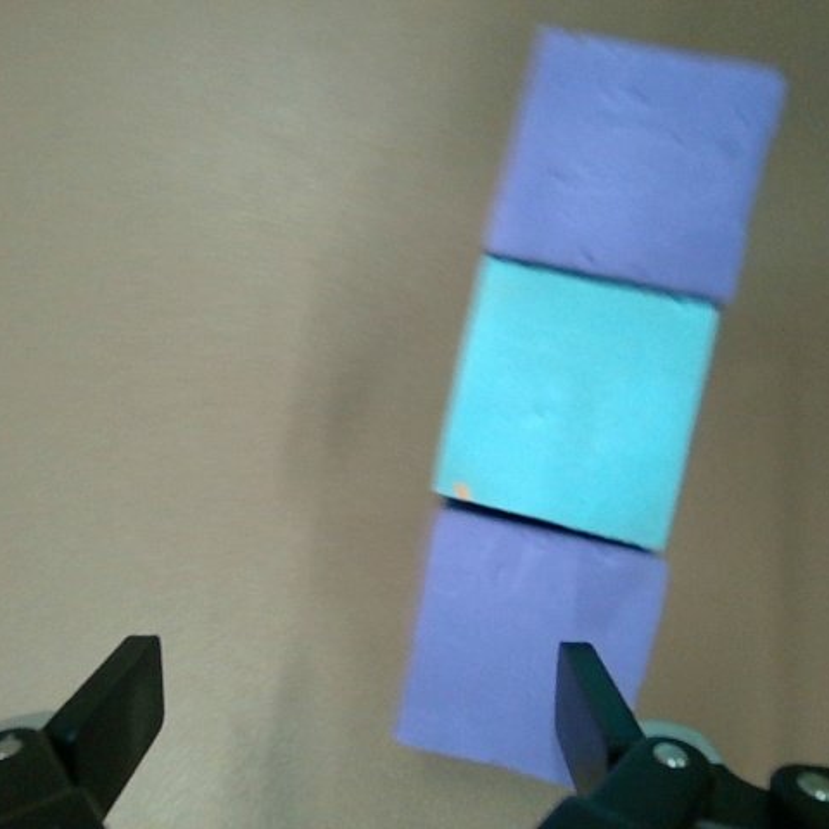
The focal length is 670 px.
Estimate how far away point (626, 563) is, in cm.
16.4
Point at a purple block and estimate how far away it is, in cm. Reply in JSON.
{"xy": [534, 655], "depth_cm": 16.5}
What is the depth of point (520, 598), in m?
0.165
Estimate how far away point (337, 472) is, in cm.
22.5
